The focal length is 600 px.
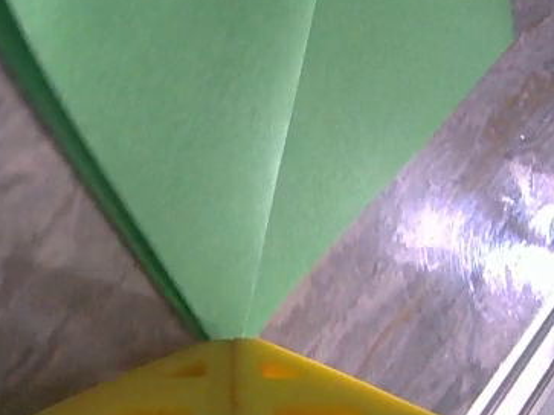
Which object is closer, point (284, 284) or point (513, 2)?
point (284, 284)

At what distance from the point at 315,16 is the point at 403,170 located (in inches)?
1.69

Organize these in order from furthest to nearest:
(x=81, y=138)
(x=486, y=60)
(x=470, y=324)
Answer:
(x=470, y=324), (x=486, y=60), (x=81, y=138)

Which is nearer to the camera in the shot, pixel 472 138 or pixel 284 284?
pixel 284 284

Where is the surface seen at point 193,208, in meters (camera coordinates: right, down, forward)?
(-0.012, 0.000, 0.086)

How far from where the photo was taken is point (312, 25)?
0.299ft

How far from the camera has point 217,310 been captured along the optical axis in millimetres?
96

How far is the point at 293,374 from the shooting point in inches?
3.19

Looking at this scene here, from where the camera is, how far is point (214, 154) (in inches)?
3.37

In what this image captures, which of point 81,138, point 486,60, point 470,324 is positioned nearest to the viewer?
point 81,138

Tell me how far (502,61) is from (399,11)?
4.4cm

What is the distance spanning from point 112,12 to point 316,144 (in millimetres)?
44

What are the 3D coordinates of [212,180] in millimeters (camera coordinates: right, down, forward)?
(-9, -4, 87)

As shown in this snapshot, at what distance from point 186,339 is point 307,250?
0.090ft

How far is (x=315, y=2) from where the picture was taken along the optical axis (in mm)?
90

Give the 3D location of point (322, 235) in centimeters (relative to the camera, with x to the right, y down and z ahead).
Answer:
(0.8, 0.5, 11.0)

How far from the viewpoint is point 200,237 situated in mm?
89

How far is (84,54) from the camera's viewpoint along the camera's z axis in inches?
2.61

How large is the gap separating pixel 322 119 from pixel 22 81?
0.052m

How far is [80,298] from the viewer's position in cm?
7.7

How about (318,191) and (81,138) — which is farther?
(318,191)

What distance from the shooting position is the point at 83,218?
0.073m
